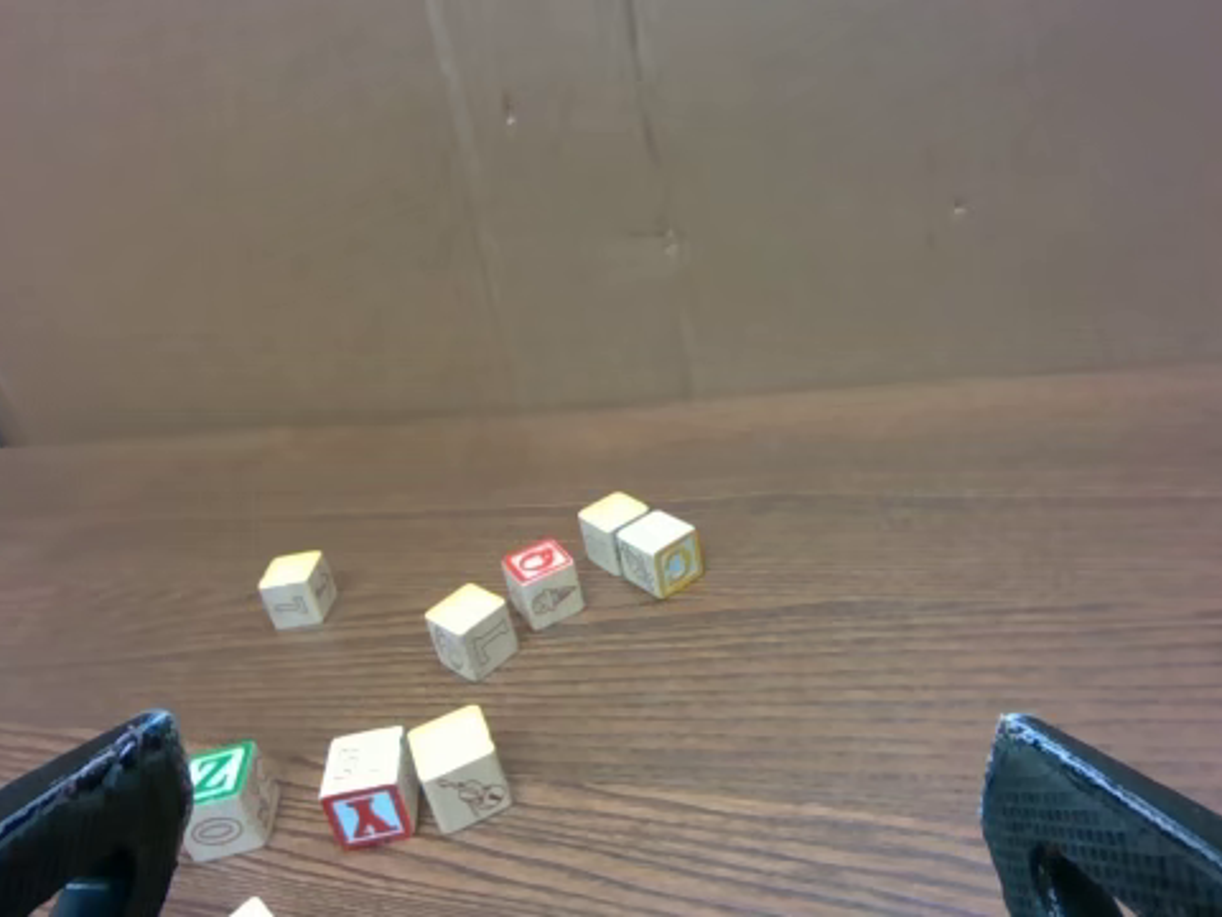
Hey, in this wrist-cam shot, is the picture cube near 235,785 down or up from the red-faced cube near 540,571? down
Given that the red-faced cube near 540,571 won't move, must the picture cube near 235,785 go left or right to reach it? right
Would you say the red-faced cube near 540,571 is wider than 80 mm? True or false? False.
